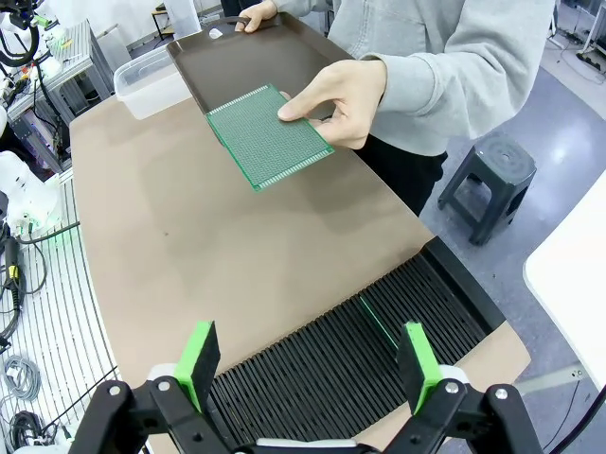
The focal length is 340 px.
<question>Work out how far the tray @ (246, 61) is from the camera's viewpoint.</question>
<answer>56.5cm</answer>
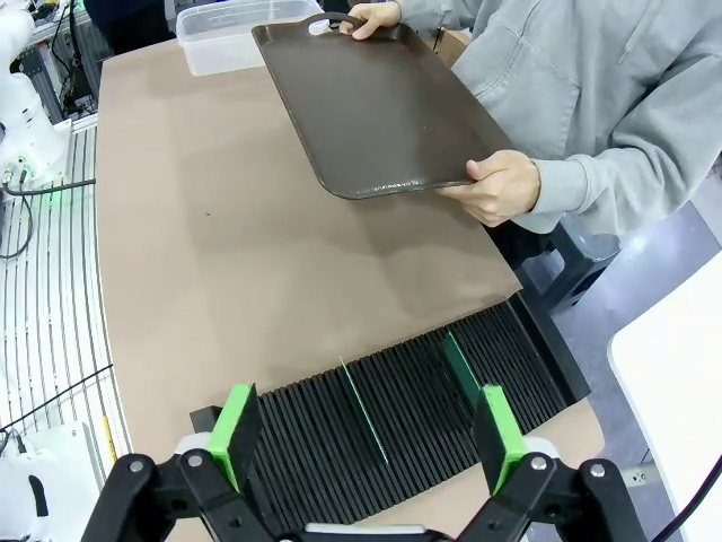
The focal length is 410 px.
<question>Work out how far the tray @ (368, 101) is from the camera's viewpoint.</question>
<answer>51.2cm</answer>
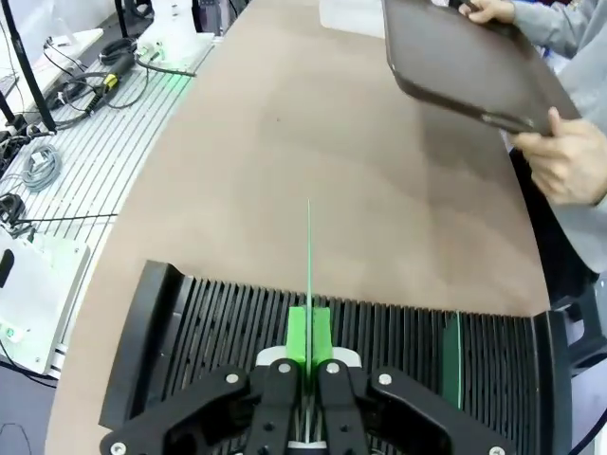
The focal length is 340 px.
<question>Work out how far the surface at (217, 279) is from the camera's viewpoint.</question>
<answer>37.4cm</answer>
